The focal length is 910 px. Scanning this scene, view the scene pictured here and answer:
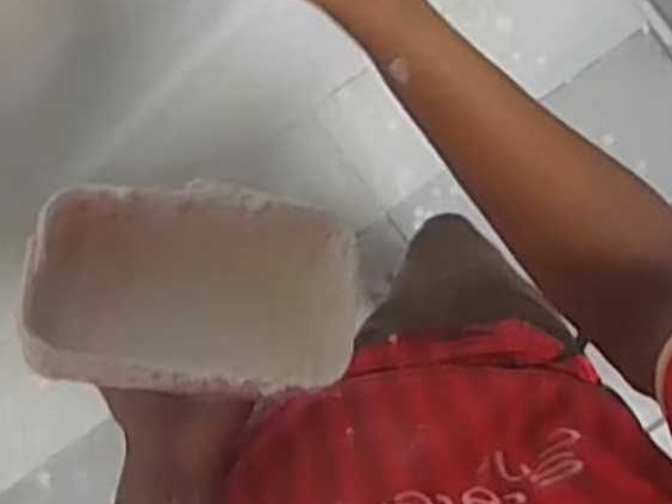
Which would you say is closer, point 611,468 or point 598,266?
point 611,468

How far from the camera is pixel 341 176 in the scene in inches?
61.02

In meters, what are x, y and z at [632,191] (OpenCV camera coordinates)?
(0.146, -0.030, 0.454)

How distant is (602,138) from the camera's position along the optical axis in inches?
62.52

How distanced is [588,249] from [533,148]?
55 mm

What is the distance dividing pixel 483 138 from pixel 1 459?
1.415m

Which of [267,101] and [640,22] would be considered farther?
[640,22]

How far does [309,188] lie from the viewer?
5.089ft

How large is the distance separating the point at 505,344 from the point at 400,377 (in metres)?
0.091

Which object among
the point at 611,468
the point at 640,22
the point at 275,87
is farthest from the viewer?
the point at 640,22

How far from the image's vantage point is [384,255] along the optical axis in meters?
1.571

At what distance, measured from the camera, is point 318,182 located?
1.552m

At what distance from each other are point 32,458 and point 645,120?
4.157 feet

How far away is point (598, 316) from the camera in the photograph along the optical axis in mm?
439

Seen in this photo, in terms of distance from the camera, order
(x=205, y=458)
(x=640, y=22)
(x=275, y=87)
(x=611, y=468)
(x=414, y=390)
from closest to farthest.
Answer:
(x=611, y=468) → (x=205, y=458) → (x=414, y=390) → (x=275, y=87) → (x=640, y=22)

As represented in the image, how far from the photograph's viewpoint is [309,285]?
1.788ft

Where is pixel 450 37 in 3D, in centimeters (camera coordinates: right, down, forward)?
(5.3, -9.9, 42.2)

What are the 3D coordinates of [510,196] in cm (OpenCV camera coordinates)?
(8.5, -2.7, 44.5)

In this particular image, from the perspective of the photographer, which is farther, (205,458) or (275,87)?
(275,87)

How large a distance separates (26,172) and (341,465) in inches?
25.25

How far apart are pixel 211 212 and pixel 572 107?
1.296 meters

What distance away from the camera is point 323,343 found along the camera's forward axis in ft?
1.760

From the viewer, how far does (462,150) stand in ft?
1.446
